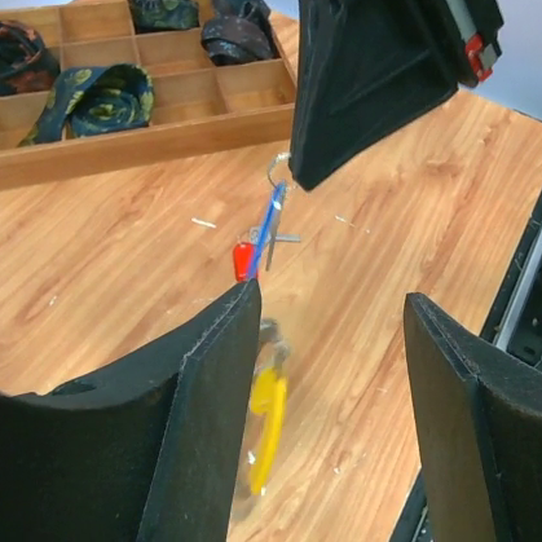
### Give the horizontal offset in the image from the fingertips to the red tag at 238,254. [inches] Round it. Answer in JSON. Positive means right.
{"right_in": -4}

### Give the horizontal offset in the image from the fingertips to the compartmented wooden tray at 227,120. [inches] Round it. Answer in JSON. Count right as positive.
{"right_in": -5}

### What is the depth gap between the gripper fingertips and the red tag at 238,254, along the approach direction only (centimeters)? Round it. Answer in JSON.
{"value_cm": 22}

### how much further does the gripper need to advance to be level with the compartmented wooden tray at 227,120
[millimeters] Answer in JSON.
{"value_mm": 368}

